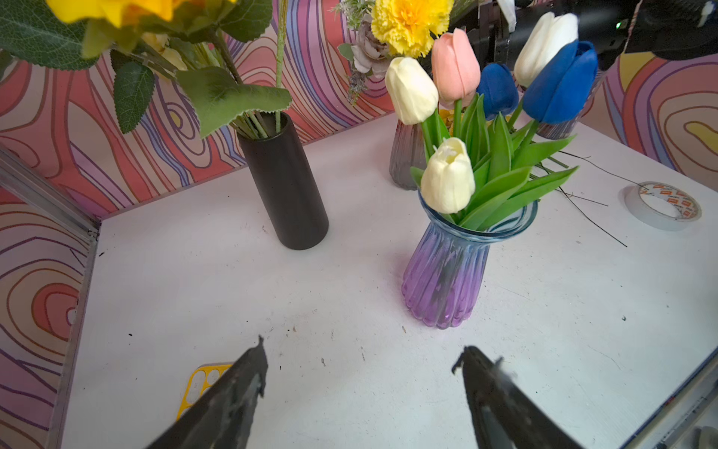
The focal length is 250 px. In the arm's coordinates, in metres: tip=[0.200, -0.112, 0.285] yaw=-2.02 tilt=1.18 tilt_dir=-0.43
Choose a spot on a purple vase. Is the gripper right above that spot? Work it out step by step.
Purple vase: at (442, 280)
Where the gripper would land: (369, 424)
Gap right in the image ≈ 0.087 m
Gap up in the image ≈ 0.115 m
Image right, in the arm's axes = (cos(yaw), sin(yaw)) = (cos(-2.02), sin(-2.02)) = (-0.434, -0.901)
Image up, in the arm's axes = (-sin(yaw), cos(yaw)) = (0.901, -0.434)
Move = gap right * image right + gap up * image up = 0.087 * (-0.434, -0.901) + 0.115 * (0.901, -0.434) = (0.066, -0.128) m
New position = tip + move = (0.200, -0.112) + (0.066, -0.128) = (0.266, -0.240) m
Distance to move = sqrt(0.066^2 + (-0.128)^2) = 0.144 m
Lined up (within 0.02 m)? 0.144 >= 0.02, so no
